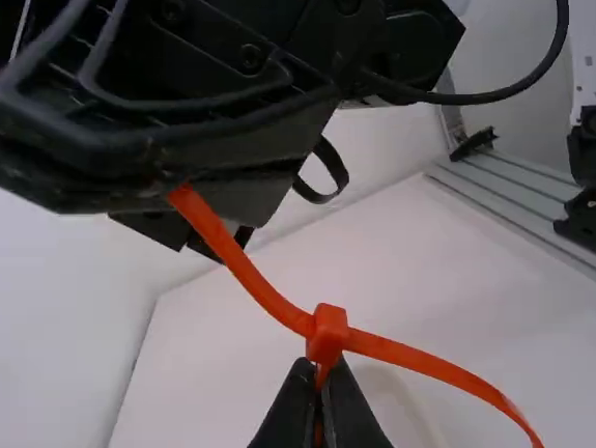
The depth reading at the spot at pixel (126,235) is 916 mm.
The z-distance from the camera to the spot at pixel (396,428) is 402 mm.
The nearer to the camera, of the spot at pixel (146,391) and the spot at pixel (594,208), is the spot at pixel (594,208).
